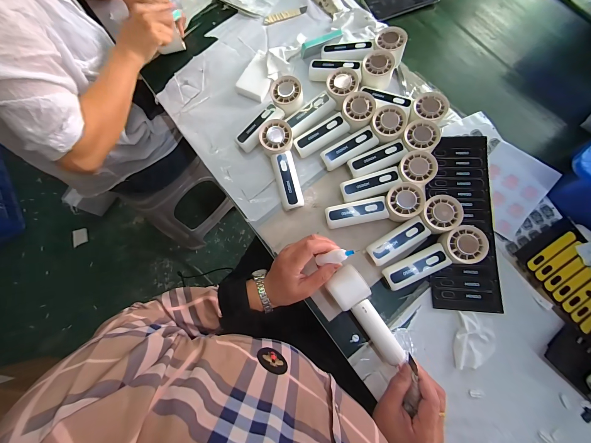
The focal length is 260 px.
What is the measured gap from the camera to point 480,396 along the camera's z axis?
0.393 metres

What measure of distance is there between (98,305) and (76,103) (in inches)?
41.62

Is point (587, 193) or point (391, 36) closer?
point (587, 193)

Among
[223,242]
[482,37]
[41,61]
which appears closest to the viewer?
[41,61]

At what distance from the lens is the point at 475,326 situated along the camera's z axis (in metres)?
0.410

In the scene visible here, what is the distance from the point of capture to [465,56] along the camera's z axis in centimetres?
56.6

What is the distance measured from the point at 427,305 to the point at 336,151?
0.983ft

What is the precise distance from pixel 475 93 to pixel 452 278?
428 millimetres

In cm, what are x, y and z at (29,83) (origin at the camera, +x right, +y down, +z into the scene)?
(-35.5, -18.4, 34.8)

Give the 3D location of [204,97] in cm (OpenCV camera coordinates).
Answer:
(-18.7, -25.4, 53.6)

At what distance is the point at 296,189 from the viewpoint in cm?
45.4

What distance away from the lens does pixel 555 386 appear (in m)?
0.393

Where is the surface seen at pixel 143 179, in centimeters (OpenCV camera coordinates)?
(-38.8, -10.7, 66.5)

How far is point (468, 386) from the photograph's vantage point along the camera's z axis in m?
0.398

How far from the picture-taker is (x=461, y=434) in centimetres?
38.7

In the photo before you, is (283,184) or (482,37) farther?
(482,37)

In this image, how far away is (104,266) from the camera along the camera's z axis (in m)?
1.167

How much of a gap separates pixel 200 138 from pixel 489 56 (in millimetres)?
626

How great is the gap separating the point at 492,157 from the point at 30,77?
72.3 centimetres

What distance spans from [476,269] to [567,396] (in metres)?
0.213

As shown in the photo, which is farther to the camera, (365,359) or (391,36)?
(391,36)

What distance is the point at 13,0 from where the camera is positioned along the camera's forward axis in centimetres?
32.5

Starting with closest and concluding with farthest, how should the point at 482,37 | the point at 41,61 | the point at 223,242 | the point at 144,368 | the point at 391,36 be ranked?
the point at 144,368 < the point at 41,61 < the point at 391,36 < the point at 482,37 < the point at 223,242
